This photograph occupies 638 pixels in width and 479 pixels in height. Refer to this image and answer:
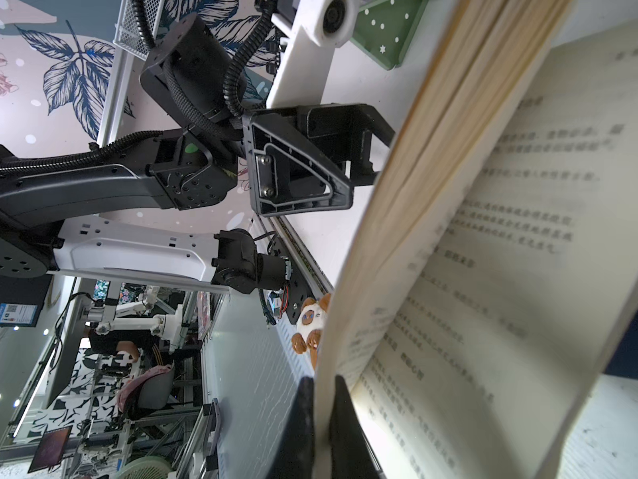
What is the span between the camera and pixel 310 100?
0.212m

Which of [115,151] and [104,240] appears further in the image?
[104,240]

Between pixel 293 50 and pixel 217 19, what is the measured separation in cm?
55.1

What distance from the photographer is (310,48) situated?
183 millimetres

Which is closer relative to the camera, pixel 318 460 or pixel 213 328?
pixel 318 460

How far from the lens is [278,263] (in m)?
0.512

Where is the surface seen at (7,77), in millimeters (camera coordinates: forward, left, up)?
(498, 575, 280)

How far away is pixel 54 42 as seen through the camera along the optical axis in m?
0.502

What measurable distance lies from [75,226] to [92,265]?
53mm

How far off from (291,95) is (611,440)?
0.294 metres

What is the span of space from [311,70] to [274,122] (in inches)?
2.16

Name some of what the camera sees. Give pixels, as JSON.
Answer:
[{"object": "pages", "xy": [500, 248]}]

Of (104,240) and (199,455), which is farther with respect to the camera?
(199,455)

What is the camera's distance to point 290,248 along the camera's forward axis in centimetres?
55.5

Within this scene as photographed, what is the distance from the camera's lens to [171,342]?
128.9cm

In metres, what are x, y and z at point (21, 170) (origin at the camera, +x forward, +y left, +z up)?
(0.278, 0.306, 0.067)

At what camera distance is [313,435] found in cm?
7.1

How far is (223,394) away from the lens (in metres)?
0.707
